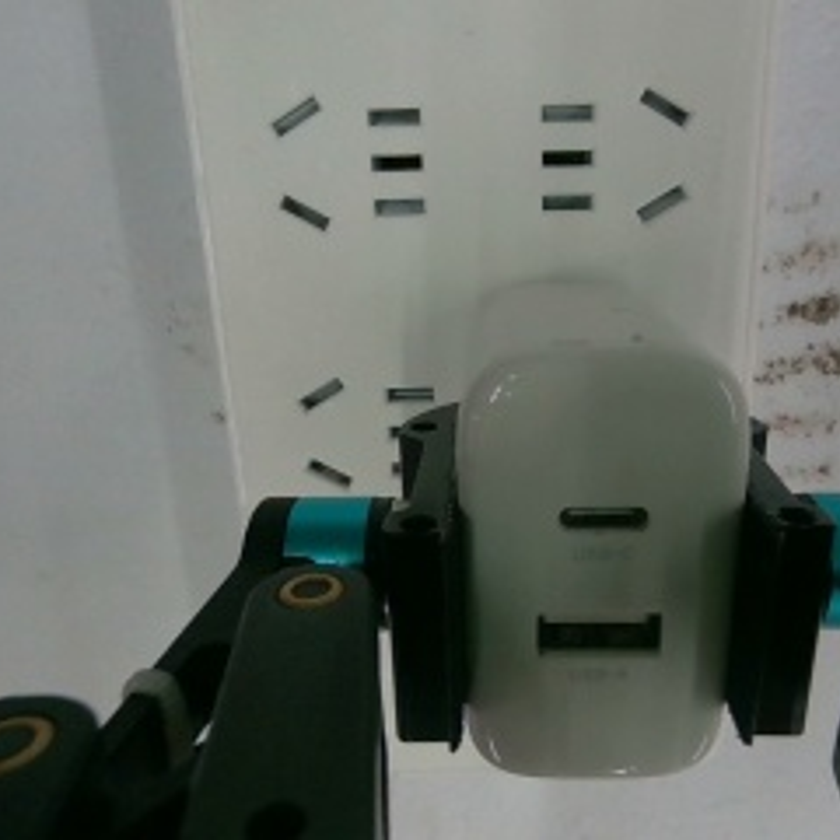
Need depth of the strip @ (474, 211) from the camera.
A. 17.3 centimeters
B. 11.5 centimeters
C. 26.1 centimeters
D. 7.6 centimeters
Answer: B
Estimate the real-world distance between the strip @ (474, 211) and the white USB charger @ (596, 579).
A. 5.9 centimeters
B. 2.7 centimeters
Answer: A
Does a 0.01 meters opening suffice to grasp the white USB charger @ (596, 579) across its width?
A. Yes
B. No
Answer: B
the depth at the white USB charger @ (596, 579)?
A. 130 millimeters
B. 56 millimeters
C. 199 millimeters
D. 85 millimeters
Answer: D
